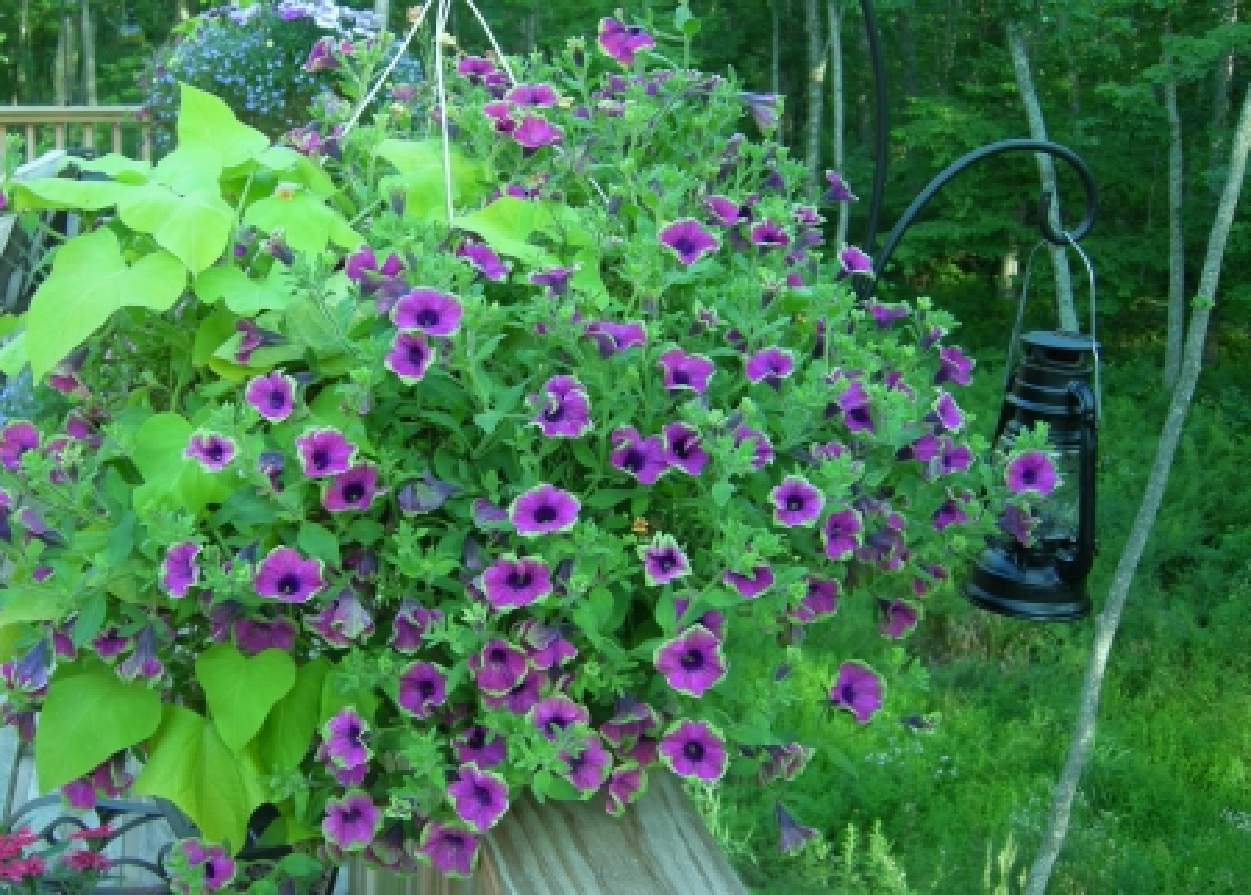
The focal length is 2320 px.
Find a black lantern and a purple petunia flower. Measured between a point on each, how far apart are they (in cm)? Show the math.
Black lantern: pixel (1063, 507), depth: about 206.2 cm
Purple petunia flower: pixel (690, 660), depth: about 154.4 cm
Difference across the image: about 35.6 cm
Depth difference = 206.2 - 154.4 = 51.8 cm
Distance = sqrt(difference across the image^2 + depth difference^2) = sqrt(35.6^2 + 51.8^2) = 62.9 cm
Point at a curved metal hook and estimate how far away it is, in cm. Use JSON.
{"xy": [999, 151], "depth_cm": 202.1}
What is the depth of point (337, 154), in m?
1.83
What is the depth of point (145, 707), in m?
1.61
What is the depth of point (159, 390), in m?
1.75
